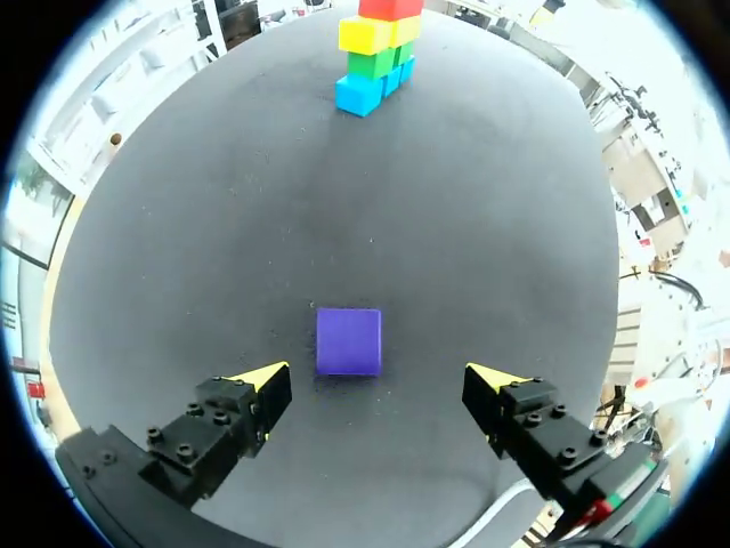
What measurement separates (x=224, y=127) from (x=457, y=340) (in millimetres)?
274

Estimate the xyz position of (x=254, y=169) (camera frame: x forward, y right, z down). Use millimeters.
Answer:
(155, -94, -85)

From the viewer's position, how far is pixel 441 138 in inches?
7.10

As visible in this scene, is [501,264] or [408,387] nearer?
[408,387]

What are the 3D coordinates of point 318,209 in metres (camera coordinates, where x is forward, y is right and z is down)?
(0.152, -0.038, -0.046)

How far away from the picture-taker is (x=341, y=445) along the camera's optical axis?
11.8 centimetres

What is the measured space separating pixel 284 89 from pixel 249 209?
0.512 ft

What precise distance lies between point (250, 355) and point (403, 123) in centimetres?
21.6

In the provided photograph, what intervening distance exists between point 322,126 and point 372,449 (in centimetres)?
24.3

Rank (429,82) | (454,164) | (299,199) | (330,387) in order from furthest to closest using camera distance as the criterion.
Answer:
(429,82)
(454,164)
(299,199)
(330,387)

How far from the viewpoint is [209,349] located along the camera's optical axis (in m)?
0.122

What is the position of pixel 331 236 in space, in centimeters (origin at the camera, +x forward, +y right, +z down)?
(14.8, -2.8, -2.7)

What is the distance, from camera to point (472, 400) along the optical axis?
0.299ft

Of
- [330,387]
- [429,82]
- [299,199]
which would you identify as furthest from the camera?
[429,82]

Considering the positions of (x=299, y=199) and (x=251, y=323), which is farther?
(x=299, y=199)

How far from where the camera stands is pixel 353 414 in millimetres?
124

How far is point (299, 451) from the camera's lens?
114mm

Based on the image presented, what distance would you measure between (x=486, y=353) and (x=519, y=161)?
0.614 ft

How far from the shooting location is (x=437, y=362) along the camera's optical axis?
0.448 ft

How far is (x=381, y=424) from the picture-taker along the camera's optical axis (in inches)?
4.89

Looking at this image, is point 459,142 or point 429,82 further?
point 429,82

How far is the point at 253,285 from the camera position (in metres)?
0.135

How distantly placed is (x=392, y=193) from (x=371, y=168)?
0.027 metres
